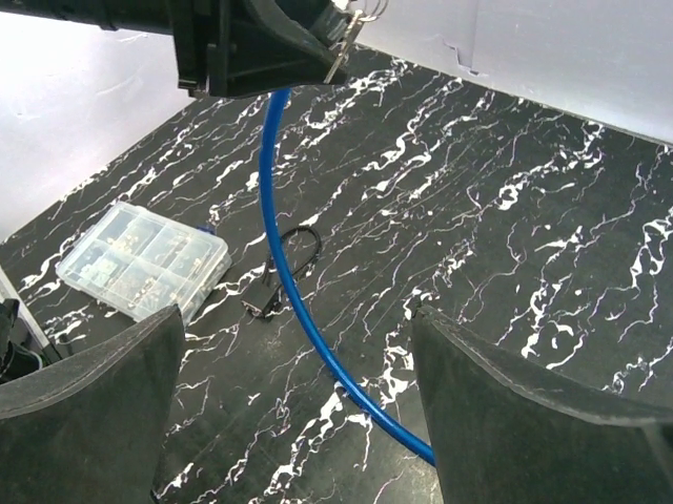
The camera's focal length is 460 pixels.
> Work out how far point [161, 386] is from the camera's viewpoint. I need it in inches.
About 4.7 inches.
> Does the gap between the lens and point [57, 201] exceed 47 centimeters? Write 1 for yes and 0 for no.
1
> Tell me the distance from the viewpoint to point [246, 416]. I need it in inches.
About 18.4 inches.
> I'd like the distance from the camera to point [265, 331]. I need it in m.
About 0.524 meters.
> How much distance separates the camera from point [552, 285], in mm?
About 511 millimeters.
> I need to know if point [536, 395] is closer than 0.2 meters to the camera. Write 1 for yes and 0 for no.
1
